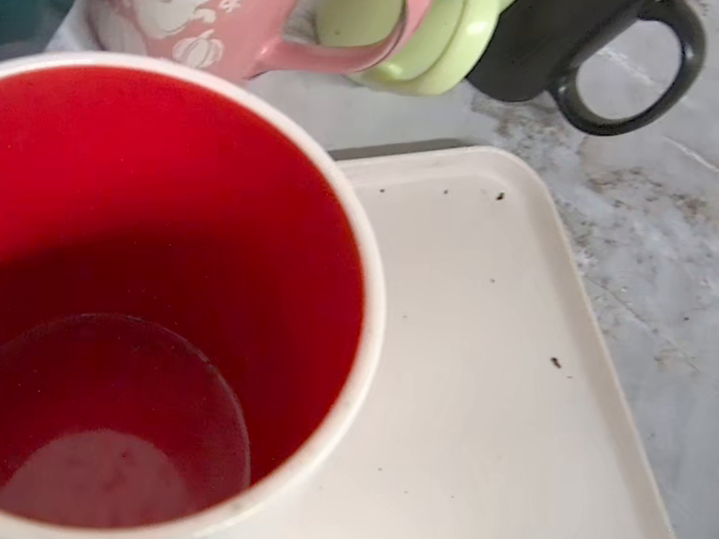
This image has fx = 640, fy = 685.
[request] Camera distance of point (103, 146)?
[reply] The camera is 11.6 centimetres from point (103, 146).
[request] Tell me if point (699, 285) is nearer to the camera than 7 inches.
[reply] Nope.
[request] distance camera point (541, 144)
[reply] It's about 40.3 centimetres away.
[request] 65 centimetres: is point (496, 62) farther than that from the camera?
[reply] Nope.
